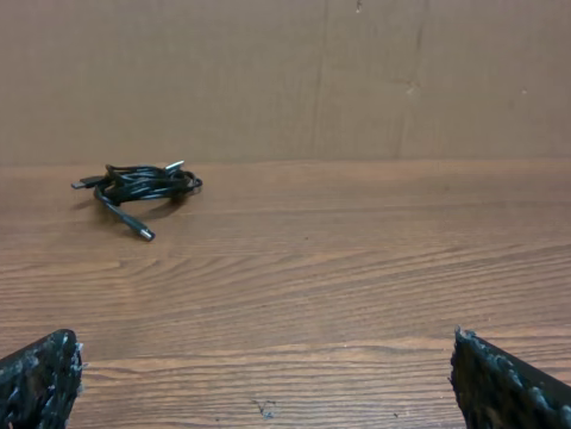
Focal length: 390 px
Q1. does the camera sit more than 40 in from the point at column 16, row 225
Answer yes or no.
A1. No.

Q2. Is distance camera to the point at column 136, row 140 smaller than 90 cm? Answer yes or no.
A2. Yes.

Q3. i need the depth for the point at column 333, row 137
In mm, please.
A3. It's roughly 618 mm from the lens.

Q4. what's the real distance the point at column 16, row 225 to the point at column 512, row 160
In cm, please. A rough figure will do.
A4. Roughly 74 cm.

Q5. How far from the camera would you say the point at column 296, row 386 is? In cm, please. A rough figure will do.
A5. Roughly 27 cm from the viewpoint.

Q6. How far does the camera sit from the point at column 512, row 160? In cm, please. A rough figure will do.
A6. It's roughly 67 cm from the lens.

